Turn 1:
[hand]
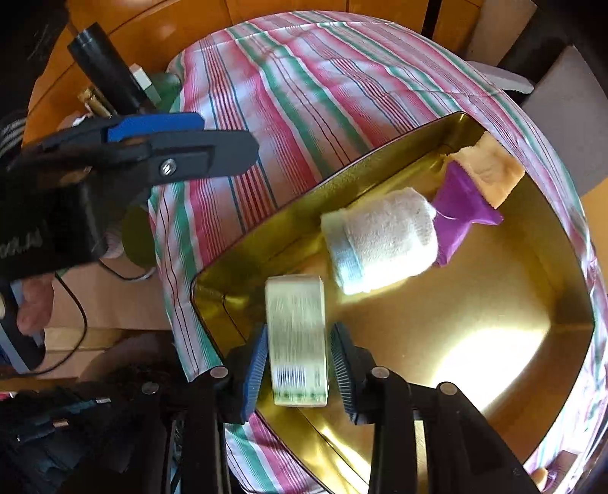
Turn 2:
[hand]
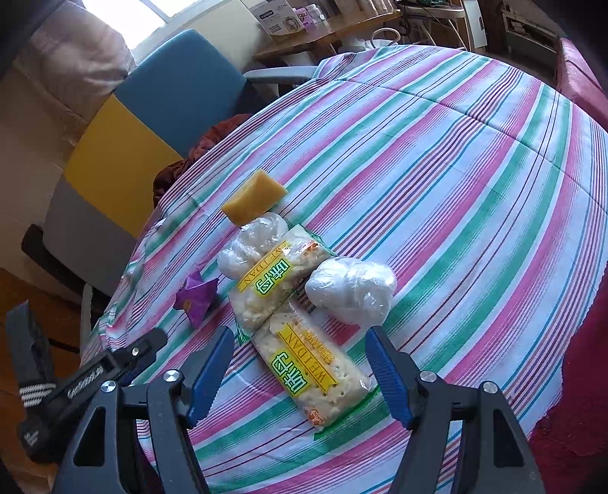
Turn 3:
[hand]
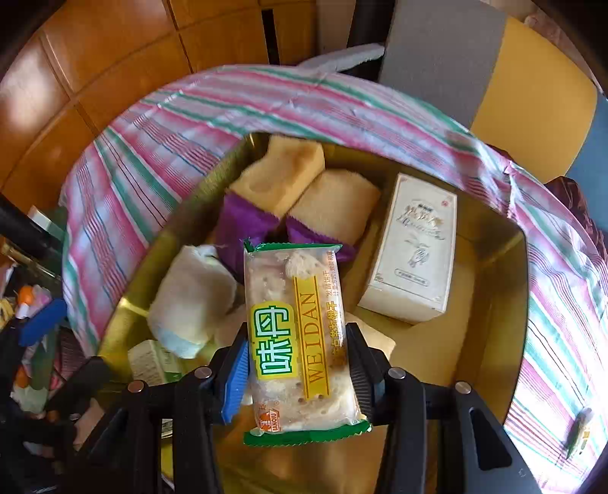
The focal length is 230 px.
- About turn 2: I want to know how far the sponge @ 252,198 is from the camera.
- approx. 0.211m
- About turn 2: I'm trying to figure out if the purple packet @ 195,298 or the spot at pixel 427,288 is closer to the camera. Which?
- the spot at pixel 427,288
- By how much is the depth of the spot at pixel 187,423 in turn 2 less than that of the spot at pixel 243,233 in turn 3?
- 0.099m
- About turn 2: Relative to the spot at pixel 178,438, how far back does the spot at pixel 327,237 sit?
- approx. 0.165m
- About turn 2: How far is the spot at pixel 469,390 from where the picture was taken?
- approx. 0.061m
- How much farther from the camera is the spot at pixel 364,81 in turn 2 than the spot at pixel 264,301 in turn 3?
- 0.178m
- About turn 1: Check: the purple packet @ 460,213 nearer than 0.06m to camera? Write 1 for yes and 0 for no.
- 0
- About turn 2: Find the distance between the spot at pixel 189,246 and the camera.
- approx. 0.311m
